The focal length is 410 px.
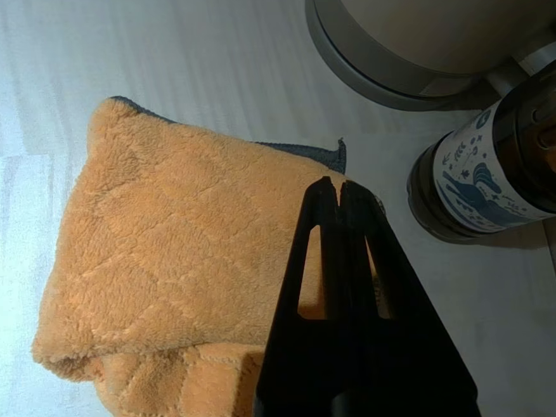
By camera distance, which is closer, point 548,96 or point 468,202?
point 548,96

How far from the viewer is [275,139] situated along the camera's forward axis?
0.25 meters

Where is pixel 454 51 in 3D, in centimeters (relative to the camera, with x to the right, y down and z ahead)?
(9.4, -8.3, 21.0)

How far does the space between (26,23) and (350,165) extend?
0.679 feet

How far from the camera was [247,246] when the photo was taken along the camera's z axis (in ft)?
0.61

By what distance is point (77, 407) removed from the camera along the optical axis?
0.21 meters

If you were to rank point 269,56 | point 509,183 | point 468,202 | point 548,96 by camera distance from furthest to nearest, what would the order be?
point 269,56 → point 468,202 → point 509,183 → point 548,96

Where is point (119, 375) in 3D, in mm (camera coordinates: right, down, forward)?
(-68, 72, 180)

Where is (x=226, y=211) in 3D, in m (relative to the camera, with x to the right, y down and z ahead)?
(-0.023, 0.002, 0.190)

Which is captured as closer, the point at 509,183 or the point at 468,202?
the point at 509,183

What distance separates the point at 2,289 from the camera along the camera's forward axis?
21.4 centimetres

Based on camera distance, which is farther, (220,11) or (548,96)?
(220,11)

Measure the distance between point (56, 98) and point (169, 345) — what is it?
159 mm

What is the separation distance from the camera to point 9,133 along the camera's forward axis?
0.23 m

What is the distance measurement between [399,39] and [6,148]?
0.717 ft

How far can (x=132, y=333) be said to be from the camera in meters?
0.16

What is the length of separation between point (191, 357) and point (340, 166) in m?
0.14

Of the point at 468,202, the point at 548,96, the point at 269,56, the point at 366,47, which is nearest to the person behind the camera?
the point at 548,96

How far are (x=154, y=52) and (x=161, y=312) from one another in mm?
165

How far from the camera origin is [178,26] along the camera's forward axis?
0.26 meters

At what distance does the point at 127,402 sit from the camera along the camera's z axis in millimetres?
185

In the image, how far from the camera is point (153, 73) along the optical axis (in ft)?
0.82

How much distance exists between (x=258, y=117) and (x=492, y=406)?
22.9cm
